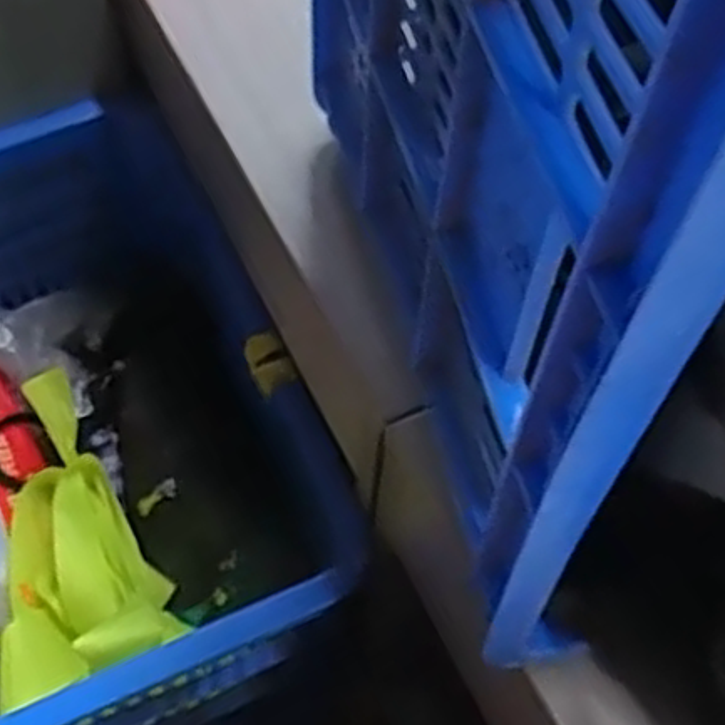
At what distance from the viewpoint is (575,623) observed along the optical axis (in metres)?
0.44

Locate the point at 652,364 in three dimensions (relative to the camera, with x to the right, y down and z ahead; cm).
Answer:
(5.9, 0.0, 22.4)

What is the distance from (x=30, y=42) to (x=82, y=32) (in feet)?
0.13

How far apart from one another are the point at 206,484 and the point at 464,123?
480mm

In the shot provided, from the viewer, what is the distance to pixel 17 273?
879mm

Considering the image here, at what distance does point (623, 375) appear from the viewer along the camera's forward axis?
8.98 inches

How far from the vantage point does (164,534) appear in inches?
30.90

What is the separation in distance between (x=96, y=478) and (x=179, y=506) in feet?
0.27

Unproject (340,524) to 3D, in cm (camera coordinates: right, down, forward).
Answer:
(-1.4, 9.4, 62.6)

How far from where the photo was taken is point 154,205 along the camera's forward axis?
0.90 meters

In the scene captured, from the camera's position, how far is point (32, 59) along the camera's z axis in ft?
2.46

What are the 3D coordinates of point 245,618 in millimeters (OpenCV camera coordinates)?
(-67, 142, 598)

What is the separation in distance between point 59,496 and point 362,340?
12.72 inches

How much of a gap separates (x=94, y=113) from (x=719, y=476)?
1.897ft

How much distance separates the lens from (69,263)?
2.972 ft

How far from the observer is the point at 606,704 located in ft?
1.47

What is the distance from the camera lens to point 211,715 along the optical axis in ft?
2.56
